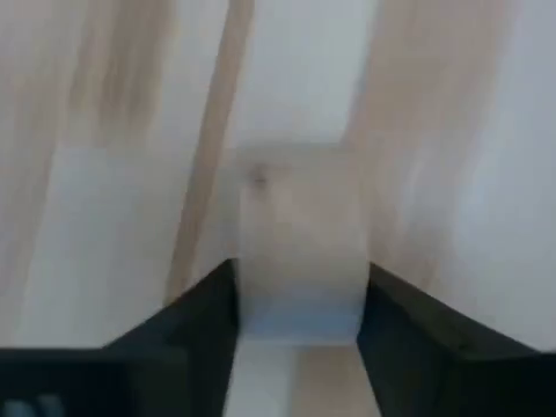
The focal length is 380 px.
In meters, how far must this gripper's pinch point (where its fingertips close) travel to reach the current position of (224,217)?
0.03

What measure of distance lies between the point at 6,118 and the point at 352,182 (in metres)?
0.11

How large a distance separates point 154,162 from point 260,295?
0.186 ft

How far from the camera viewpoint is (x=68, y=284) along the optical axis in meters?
0.12

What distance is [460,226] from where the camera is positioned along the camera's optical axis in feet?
0.38

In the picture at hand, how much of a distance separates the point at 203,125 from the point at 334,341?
0.238 feet

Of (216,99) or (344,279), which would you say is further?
(216,99)

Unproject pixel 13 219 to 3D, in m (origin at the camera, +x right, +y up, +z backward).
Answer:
(-0.085, -0.004, -0.115)

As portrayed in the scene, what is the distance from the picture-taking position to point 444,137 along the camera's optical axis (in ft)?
0.38

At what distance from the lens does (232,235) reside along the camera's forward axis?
11.5cm

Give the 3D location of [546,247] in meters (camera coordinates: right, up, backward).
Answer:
(0.080, -0.012, -0.115)

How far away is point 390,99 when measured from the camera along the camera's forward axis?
11.4cm

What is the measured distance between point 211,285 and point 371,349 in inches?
1.56

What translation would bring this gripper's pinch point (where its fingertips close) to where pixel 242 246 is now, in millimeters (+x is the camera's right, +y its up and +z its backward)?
(-13, 11, 24)

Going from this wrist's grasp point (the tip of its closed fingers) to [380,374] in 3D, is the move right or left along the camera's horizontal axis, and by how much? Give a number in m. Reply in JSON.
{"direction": "right", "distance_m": 0.017}

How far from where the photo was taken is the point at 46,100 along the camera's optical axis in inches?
4.50

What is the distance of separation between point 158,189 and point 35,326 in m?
0.06

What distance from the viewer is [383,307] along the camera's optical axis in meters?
0.08

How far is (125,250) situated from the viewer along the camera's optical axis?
0.377 ft

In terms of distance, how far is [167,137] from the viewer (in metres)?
0.11

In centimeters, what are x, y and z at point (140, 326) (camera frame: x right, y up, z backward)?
(-2.4, -2.1, -6.4)

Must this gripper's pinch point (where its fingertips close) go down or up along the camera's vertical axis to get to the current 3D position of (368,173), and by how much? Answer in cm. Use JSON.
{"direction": "up", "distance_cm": 3.0}

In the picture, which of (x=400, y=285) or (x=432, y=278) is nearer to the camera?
(x=400, y=285)
